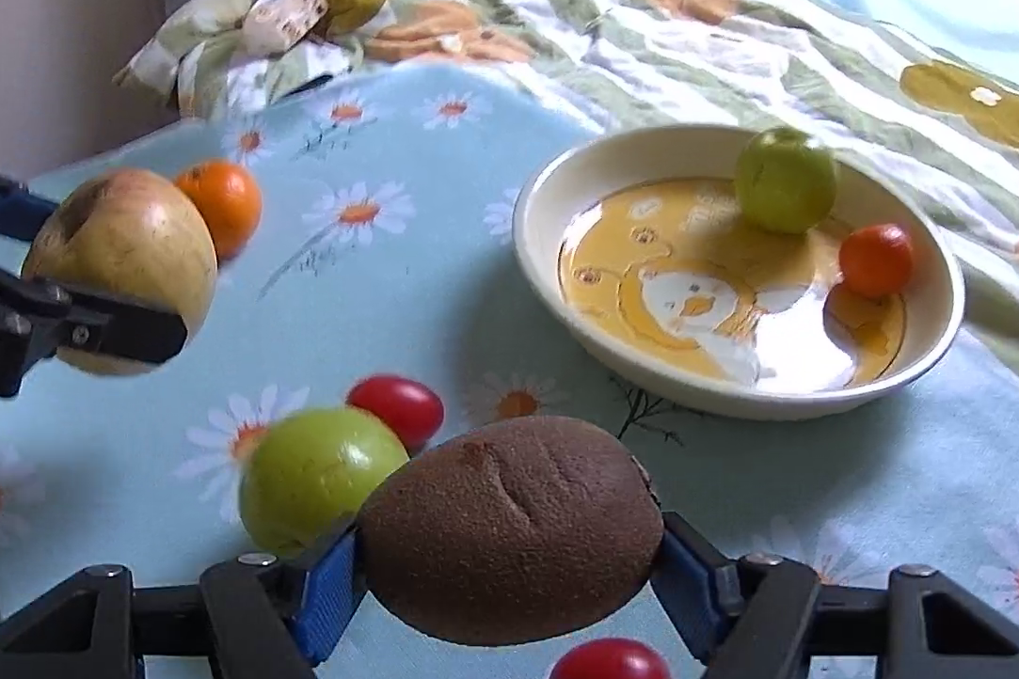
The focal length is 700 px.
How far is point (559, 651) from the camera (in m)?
0.200
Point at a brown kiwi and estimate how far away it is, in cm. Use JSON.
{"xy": [512, 528], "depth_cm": 11.4}
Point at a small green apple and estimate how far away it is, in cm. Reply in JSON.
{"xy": [787, 181], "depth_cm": 30.1}
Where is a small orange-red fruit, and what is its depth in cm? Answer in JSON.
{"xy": [875, 258], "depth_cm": 27.7}
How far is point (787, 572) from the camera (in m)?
0.091
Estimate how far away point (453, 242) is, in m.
0.346
